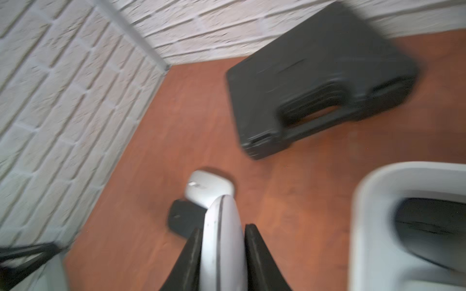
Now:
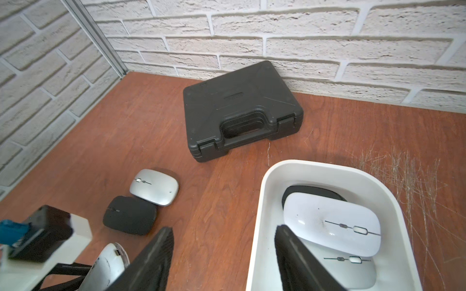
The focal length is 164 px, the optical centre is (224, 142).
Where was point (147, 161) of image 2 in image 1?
[198, 160]
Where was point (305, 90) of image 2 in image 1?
[411, 29]
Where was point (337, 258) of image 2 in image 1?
out of view
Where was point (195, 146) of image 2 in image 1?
[248, 144]
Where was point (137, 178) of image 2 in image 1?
[192, 181]
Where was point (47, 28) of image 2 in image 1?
[98, 44]
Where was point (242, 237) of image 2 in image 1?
[324, 262]
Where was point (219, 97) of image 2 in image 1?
[270, 75]
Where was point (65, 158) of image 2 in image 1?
[132, 161]
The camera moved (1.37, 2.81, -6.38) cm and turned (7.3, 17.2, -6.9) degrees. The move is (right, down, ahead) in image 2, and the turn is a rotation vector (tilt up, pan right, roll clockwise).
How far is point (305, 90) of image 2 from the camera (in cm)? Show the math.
Match in image 1: (411, 29)
Lens distortion: small, but non-square pixels can throw off triangulation
Estimated depth ≈ 43.2 cm
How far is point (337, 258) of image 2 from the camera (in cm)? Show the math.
Match in image 1: out of view, so can't triangulate
Estimated depth ≈ 21.1 cm
